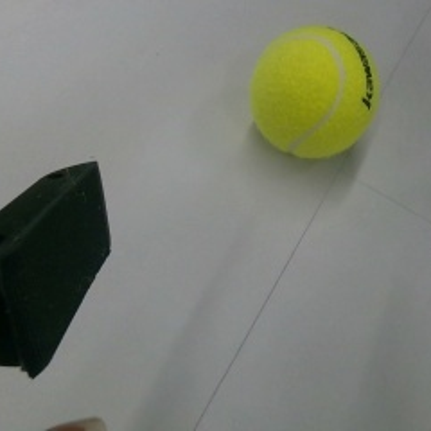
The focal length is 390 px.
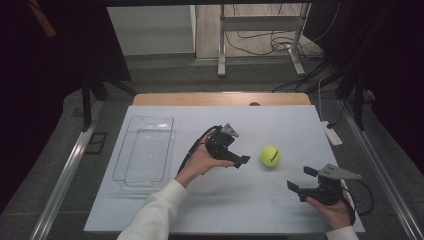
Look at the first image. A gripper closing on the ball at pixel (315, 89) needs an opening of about 6.3 cm.
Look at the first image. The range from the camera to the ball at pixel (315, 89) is 17.7 cm.
